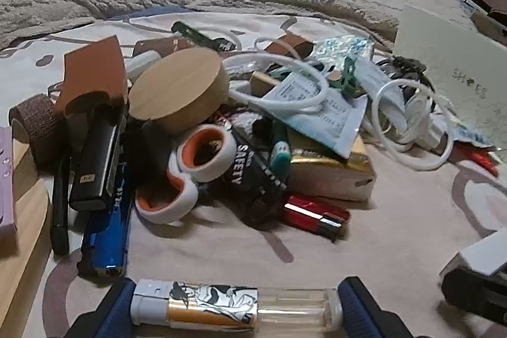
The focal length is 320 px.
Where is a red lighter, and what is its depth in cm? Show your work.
Position in the image: (315, 214)
Edge pixels: (283, 205), (346, 228)
Size in pixels = √((346 - 283)² + (228 - 205)²) = 67 px
Physical size ≈ 3.4 cm
Distance = focal length · physical size / size in pixels = 320 · 3.4 / 67 = 16.2 cm
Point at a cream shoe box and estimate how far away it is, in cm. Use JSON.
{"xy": [494, 104], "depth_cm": 25.7}
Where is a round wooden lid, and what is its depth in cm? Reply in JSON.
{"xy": [177, 94], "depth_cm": 17.0}
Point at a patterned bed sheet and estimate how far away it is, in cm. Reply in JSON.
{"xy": [418, 217], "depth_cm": 16.6}
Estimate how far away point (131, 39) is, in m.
0.391
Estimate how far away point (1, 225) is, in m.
0.100
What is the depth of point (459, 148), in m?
0.238
